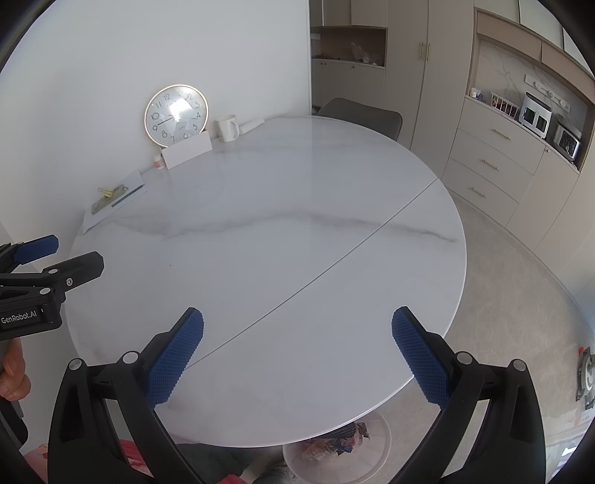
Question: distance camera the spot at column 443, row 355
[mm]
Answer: 67 millimeters

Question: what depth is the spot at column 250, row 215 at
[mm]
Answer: 523 millimeters

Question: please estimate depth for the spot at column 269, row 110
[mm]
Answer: 970 millimeters

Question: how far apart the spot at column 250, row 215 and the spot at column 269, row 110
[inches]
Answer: 29.2 inches

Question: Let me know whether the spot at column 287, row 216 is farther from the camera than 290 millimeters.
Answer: yep

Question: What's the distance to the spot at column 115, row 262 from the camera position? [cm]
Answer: 43.9 centimeters

